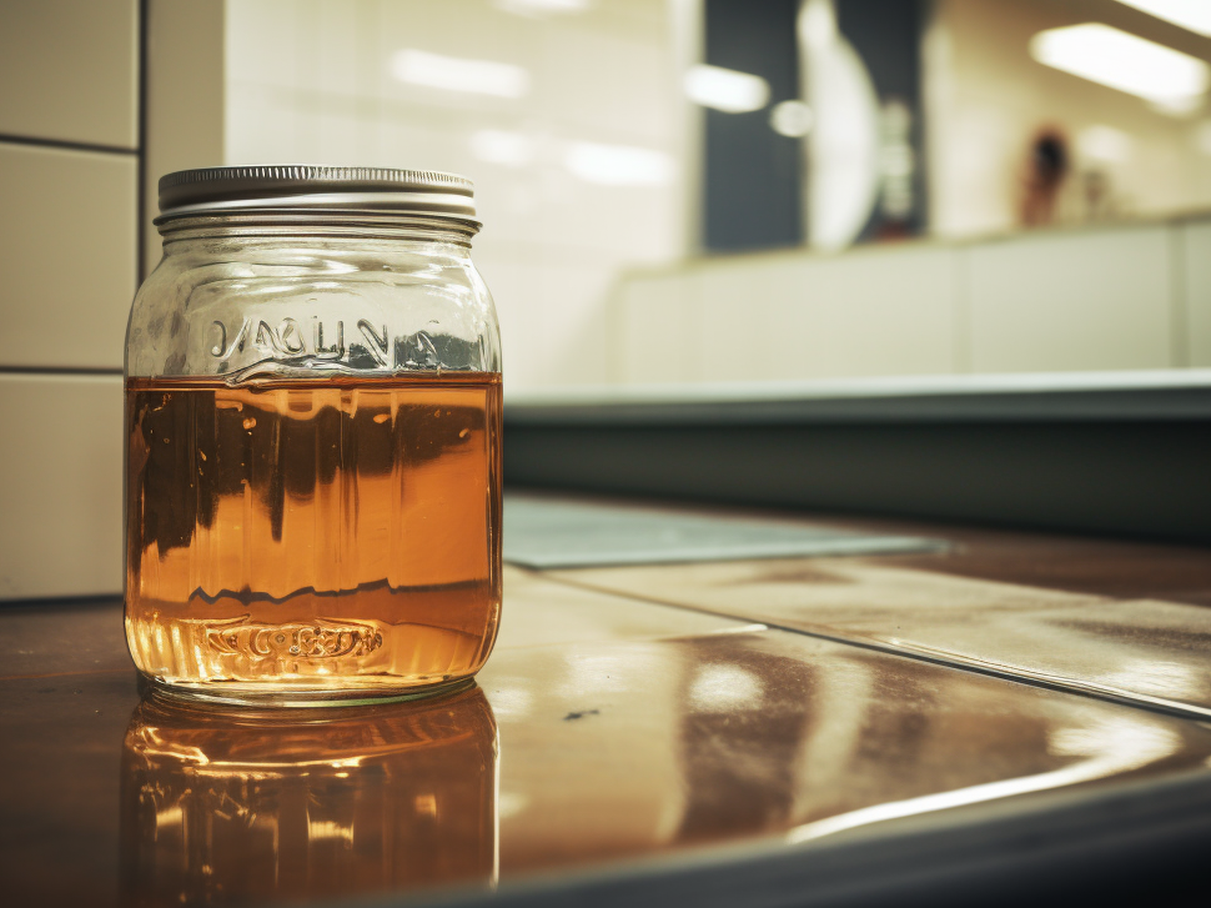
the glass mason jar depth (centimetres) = 37.0
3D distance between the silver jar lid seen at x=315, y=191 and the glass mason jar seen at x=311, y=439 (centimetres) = 5.8
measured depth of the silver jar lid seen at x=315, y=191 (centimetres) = 37.2
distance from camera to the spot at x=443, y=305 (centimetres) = 38.6
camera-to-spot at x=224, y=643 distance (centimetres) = 37.2
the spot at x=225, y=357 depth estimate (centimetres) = 37.4
